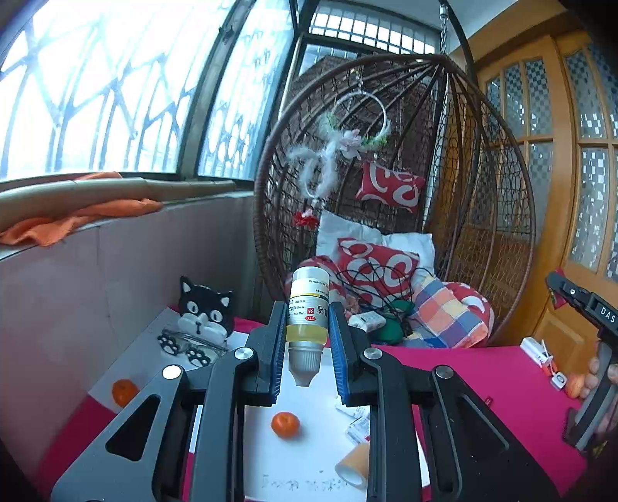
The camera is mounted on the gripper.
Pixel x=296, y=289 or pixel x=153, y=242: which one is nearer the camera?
Pixel x=296, y=289
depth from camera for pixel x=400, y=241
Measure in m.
Around 1.056 metres
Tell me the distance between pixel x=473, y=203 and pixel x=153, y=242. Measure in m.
Around 1.287 metres
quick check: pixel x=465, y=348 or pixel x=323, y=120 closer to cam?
Pixel x=465, y=348
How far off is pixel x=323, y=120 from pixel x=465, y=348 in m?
Around 0.820 metres
